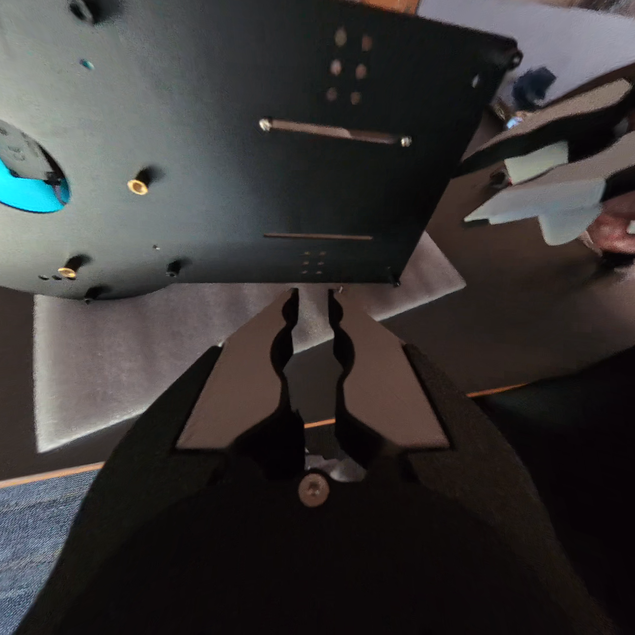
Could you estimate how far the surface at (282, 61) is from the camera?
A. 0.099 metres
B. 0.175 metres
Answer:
A.
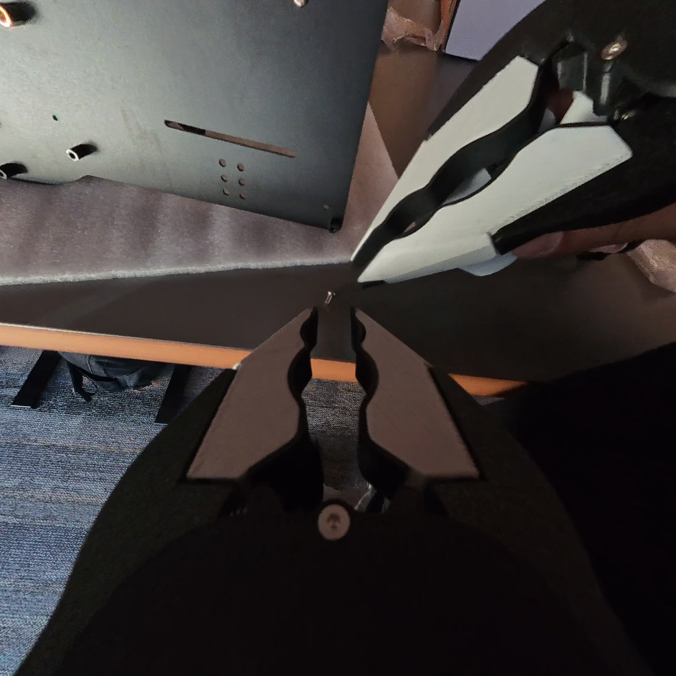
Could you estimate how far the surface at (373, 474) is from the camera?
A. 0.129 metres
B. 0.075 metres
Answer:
B.
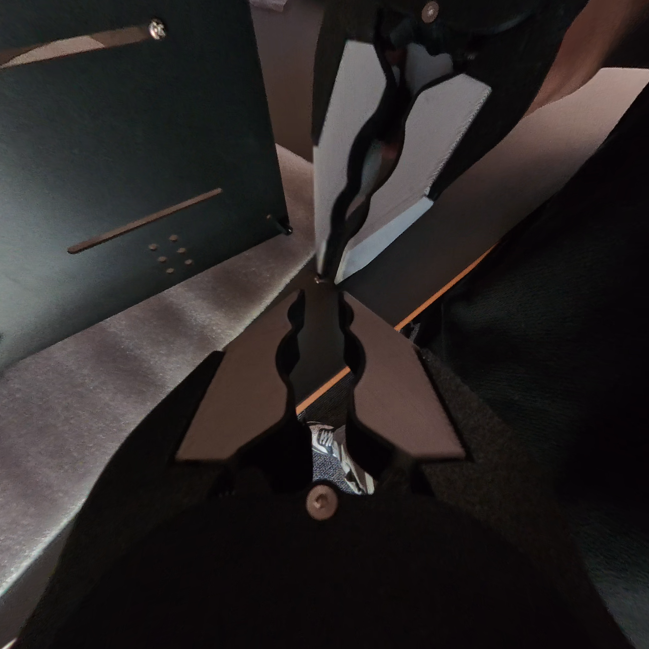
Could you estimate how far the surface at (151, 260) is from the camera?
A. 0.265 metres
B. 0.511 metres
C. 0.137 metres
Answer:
C.
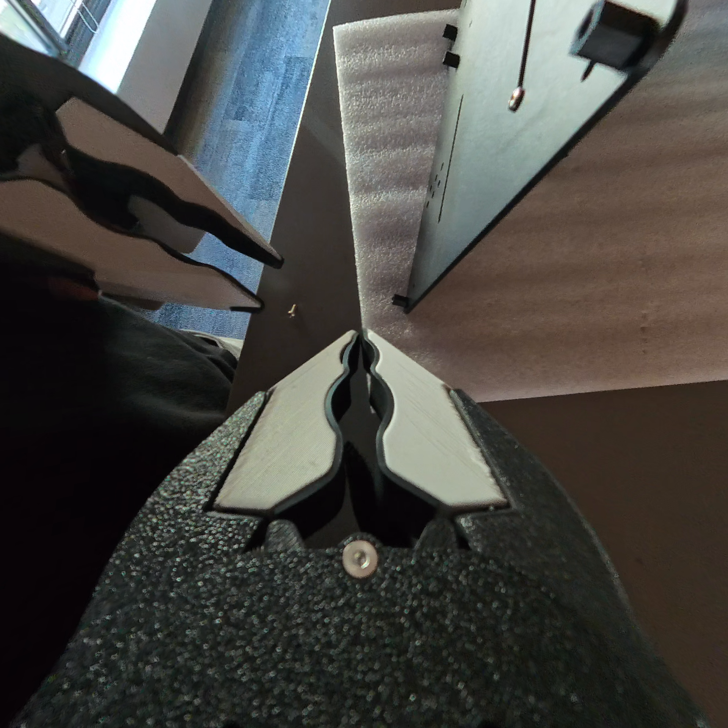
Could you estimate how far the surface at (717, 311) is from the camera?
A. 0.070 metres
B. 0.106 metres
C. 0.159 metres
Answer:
C.
